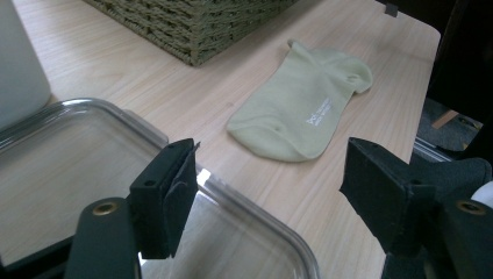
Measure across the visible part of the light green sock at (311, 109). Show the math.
True size: about 7.6 cm
Edges: (270, 79), (335, 127)
Apparent size = sqrt((335 - 270)^2 + (127 - 79)^2) = 81 px
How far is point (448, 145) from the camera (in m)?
1.26
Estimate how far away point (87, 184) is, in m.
0.15
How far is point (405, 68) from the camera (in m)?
0.31
